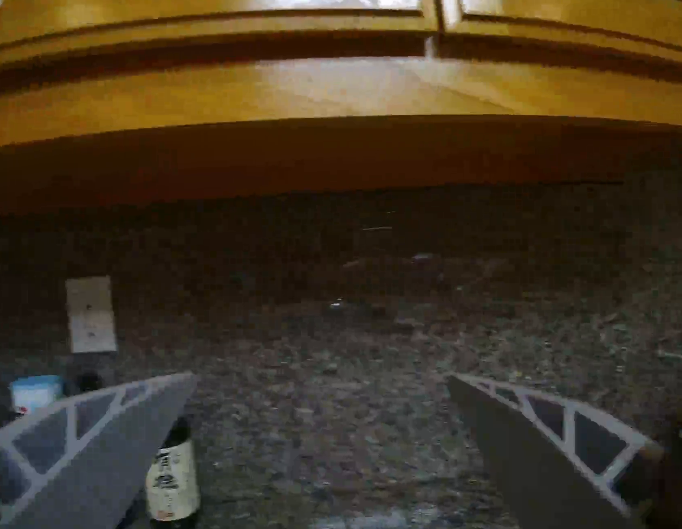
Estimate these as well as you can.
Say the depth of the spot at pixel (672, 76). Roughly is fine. 0.34m.
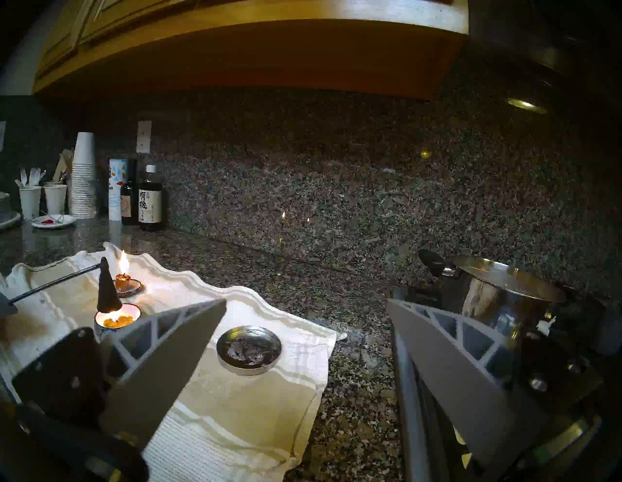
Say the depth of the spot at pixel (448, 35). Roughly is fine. 0.26m.
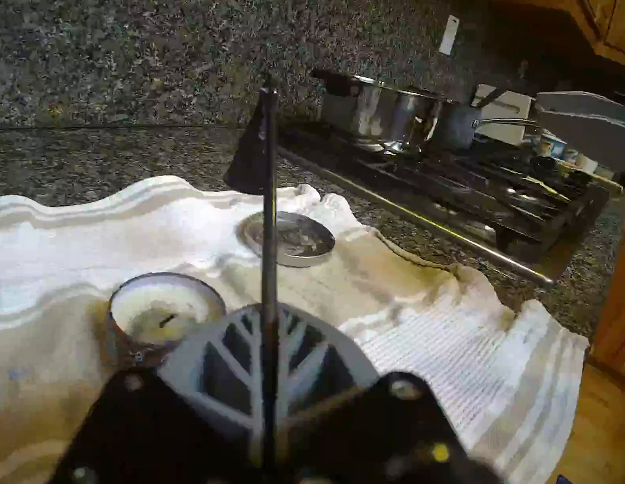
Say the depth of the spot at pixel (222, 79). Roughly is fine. 0.64m.
